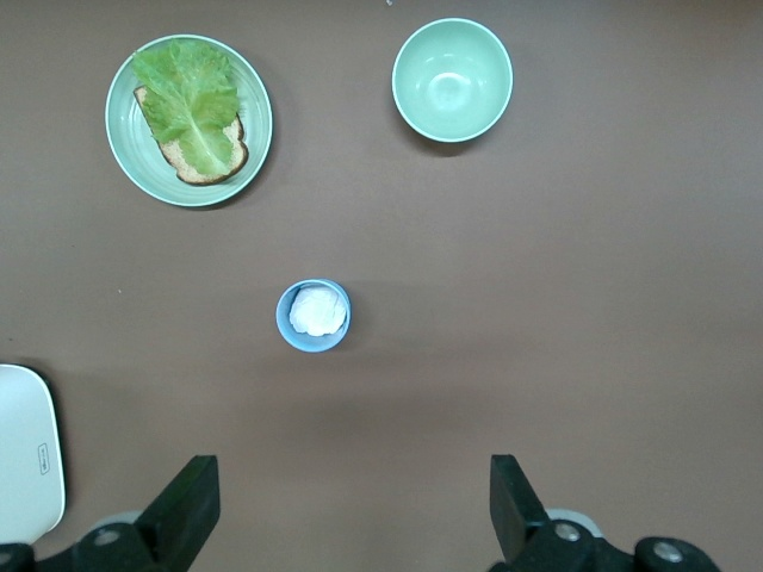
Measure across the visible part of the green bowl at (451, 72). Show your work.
Actual size ≈ 13.5 cm
Edges: (392, 80), (512, 80)
Size in the image = 512 − 392 = 120 px
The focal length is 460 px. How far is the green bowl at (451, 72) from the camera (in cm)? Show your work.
Depth = focal length × actual size / size in the image = 460 × 13.5 / 120 = 51.8 cm
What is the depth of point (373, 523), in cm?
62.9
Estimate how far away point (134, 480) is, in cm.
62.5
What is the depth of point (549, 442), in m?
0.615
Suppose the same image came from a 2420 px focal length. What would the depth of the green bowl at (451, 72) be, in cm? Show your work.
Depth = focal length × actual size / size in the image = 2420 × 13.5 / 120 = 272.2 cm
